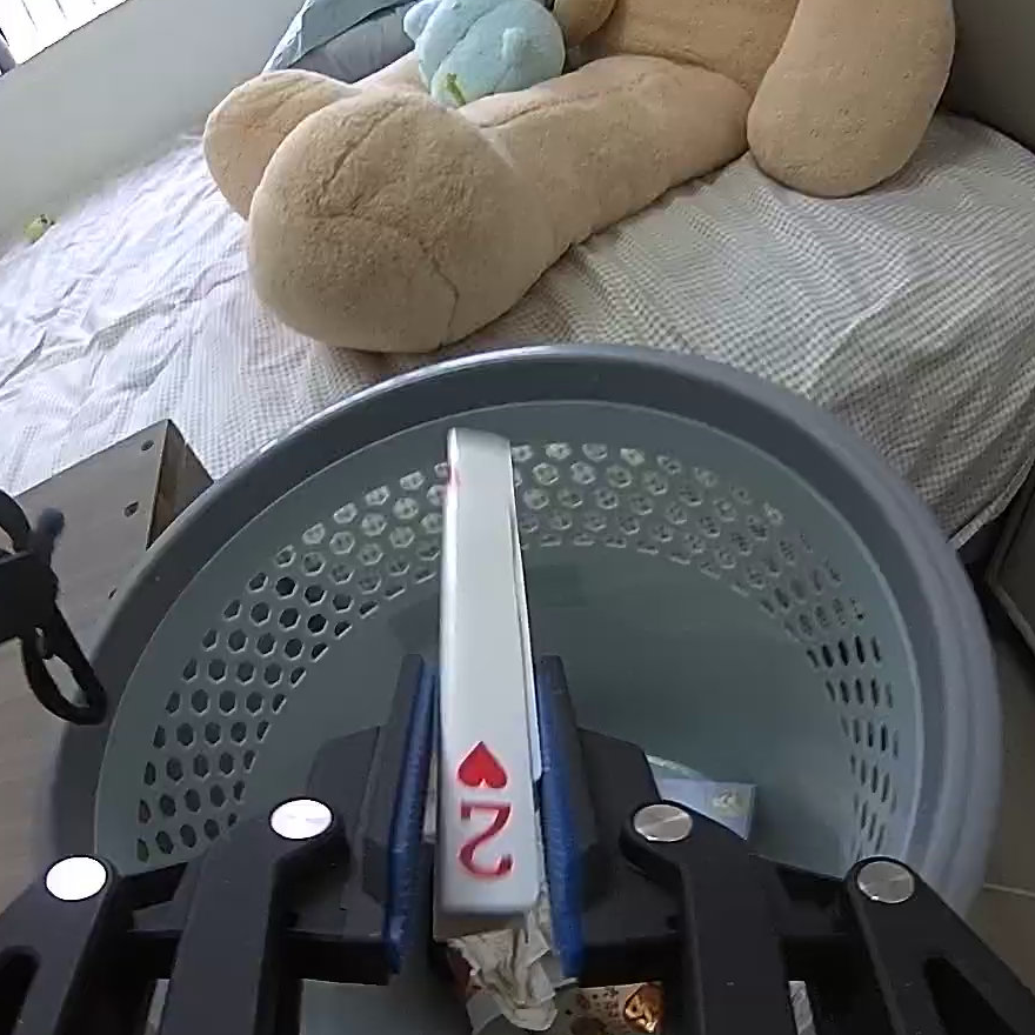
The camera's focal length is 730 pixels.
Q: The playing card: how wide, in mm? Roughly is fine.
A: 15
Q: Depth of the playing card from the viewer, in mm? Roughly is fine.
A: 122
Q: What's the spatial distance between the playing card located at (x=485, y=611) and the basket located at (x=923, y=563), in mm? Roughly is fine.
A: 103
